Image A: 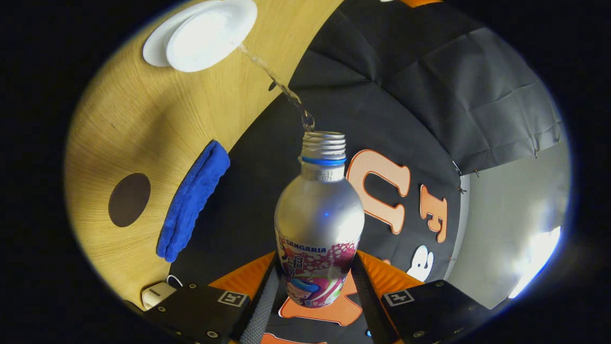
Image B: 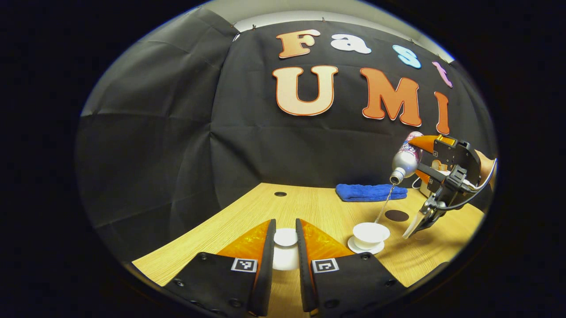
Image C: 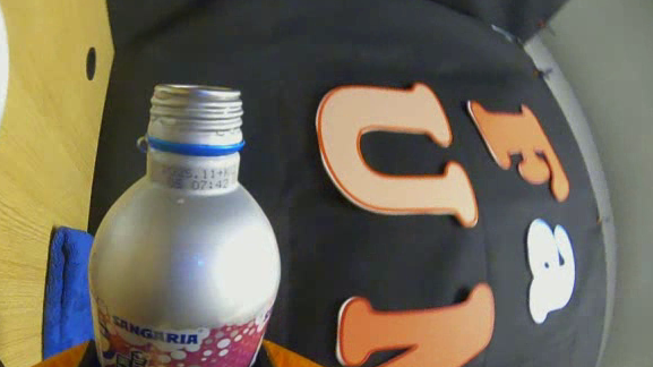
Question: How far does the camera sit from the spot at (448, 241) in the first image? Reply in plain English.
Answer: 65.1 cm or so.

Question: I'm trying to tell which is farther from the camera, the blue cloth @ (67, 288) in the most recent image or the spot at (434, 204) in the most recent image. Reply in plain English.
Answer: The spot at (434, 204) in the most recent image is more distant.

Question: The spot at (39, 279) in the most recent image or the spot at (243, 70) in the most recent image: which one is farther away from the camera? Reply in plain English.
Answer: The spot at (243, 70) in the most recent image is farther.

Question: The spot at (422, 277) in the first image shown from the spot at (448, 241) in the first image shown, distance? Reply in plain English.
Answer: About 32.5 cm apart.

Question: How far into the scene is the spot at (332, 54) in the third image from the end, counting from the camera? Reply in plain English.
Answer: The camera is 54.4 cm from the spot at (332, 54) in the third image from the end.

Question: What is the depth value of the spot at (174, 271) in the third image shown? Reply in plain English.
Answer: Its depth is about 8.3 cm.

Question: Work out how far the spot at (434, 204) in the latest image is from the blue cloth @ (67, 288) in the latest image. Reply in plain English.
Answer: Best guess: 57.9 cm.

